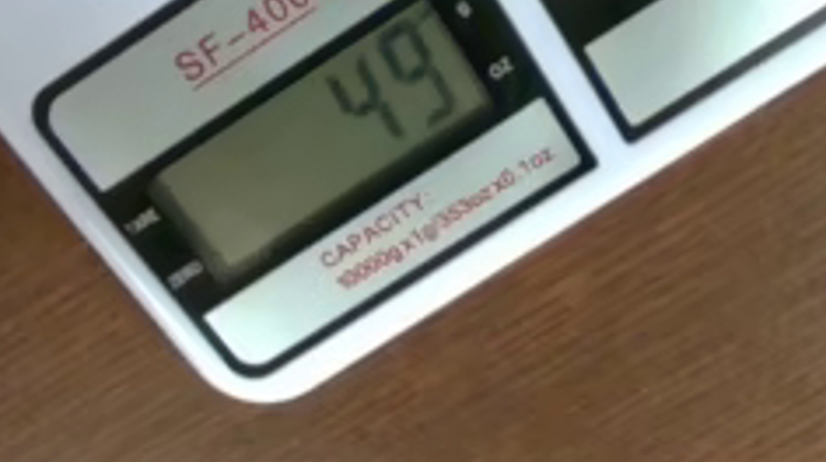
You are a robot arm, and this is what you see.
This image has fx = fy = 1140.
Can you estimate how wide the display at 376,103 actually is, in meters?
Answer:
A grasp on the display at 376,103 requires a jaw opening of about 0.019 m.
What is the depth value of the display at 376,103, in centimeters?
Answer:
In camera coordinates, the display at 376,103 has a depth of 17.5 cm.
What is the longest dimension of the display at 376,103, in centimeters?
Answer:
A ruler laid along the display at 376,103 would read about 5.0 cm.
